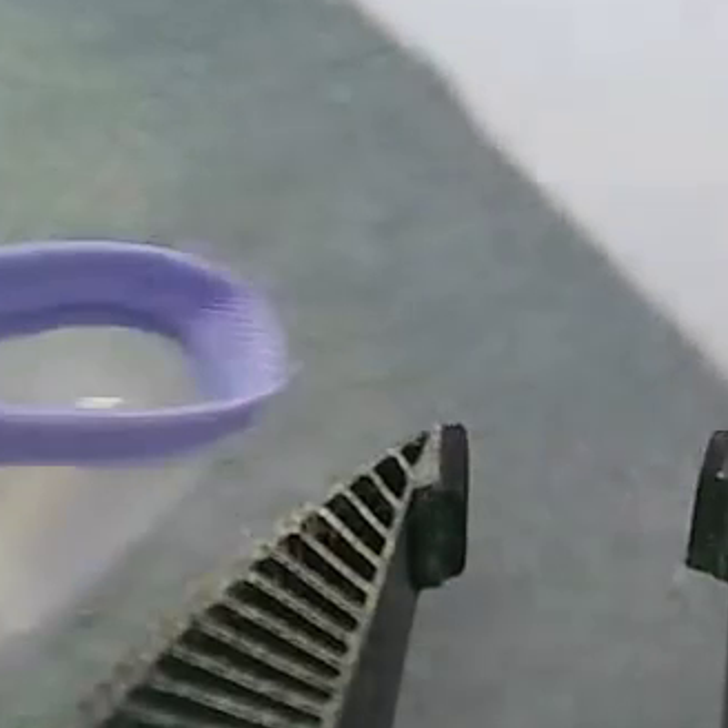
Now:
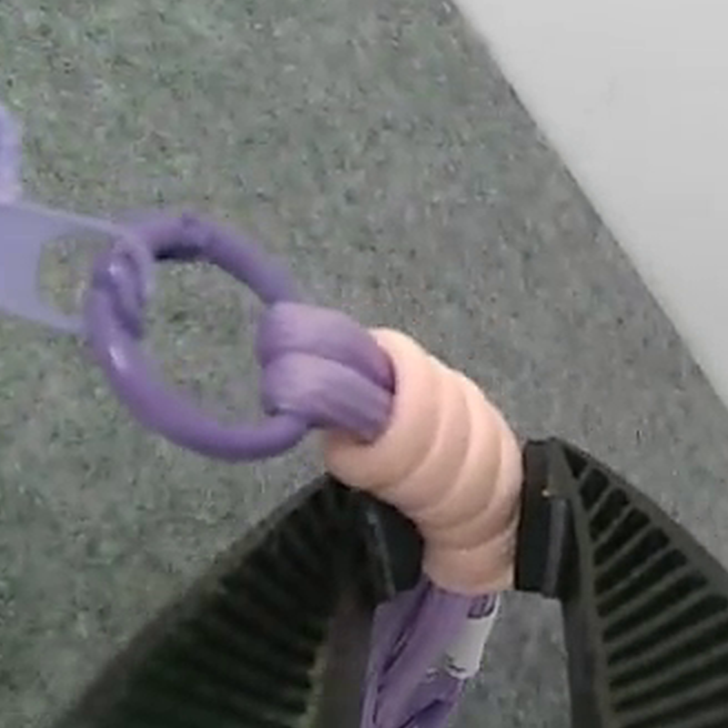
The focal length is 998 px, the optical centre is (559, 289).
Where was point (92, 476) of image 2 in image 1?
hidden
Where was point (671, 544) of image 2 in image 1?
on the gripper
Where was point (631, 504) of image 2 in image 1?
on the gripper
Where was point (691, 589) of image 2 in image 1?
on the gripper
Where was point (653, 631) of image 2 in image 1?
on the gripper
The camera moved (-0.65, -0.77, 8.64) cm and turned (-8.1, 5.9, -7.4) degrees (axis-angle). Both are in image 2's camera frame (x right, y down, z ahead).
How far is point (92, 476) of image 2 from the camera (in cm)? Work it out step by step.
Same point in image 1: hidden, so can't triangulate
Depth ≈ 28.7 cm
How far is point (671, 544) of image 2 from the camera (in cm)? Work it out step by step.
Same point in image 1: it moves with the camera, so can't triangulate
Depth ≈ 10.5 cm
